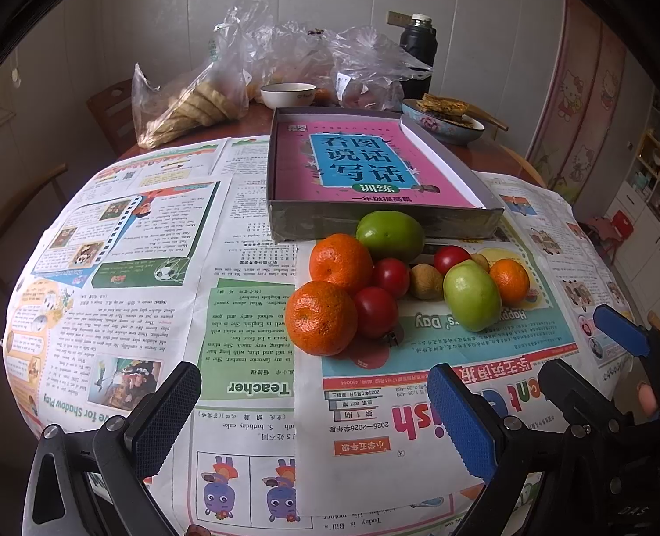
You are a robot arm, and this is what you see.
For this image, is the camera closer to pixel (358, 472) or not, when compared with the shallow grey box at pixel (322, 219)? True or false?
true

Please determine whether pixel (405, 275) is closer to the camera than pixel (508, 147). True or false?
true

